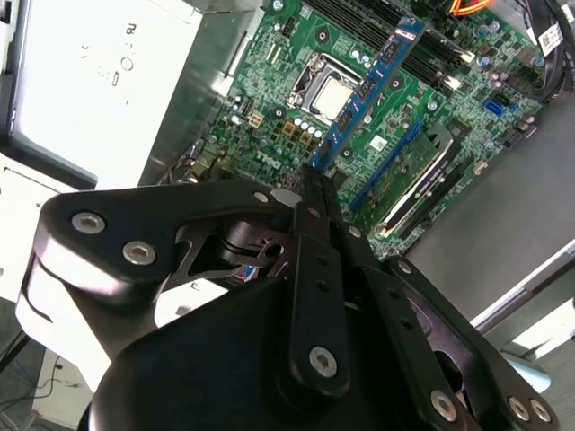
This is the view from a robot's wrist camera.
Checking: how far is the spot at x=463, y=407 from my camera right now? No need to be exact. Approximately 3 inches.
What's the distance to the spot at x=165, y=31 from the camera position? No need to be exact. Approximately 7 inches.
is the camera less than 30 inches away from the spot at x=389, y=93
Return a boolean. True
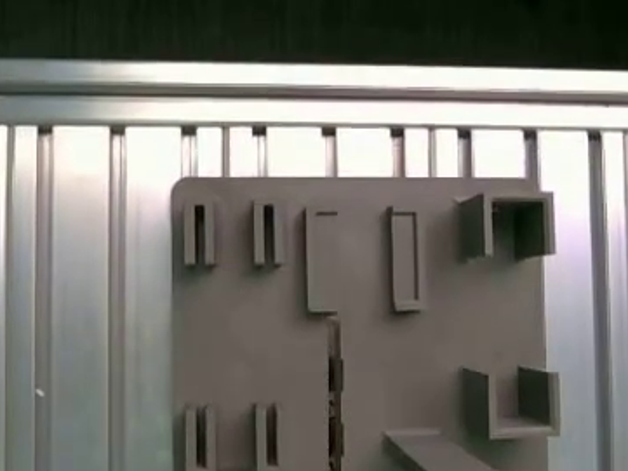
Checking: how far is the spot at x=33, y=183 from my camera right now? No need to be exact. Approximately 15 inches.
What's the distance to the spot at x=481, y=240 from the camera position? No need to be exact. Approximately 14 inches.
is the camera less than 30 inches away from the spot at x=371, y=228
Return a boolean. True
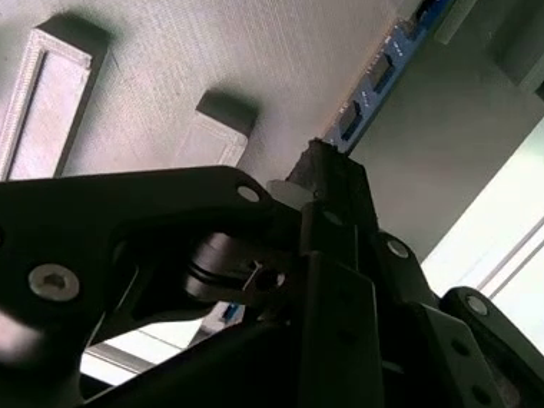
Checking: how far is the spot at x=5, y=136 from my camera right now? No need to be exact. Approximately 7 inches.
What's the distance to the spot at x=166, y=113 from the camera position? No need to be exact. Approximately 7 inches.
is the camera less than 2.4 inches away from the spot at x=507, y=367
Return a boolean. False
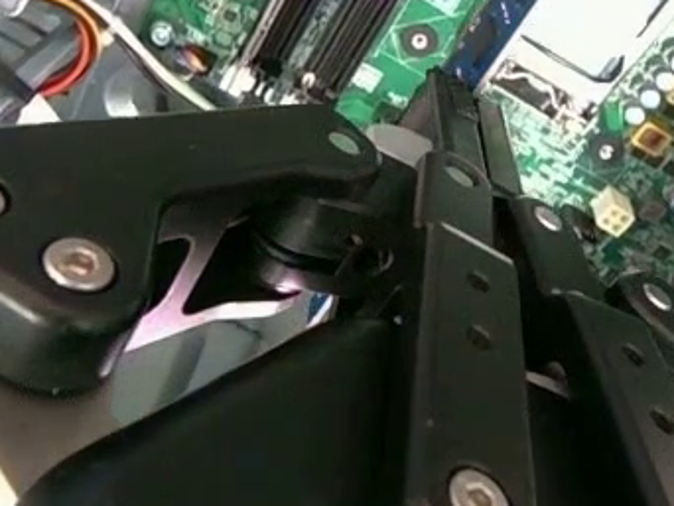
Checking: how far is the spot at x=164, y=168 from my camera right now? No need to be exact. Approximately 4 inches.
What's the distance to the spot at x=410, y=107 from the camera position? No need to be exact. Approximately 6 inches.
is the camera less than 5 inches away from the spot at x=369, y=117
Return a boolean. False
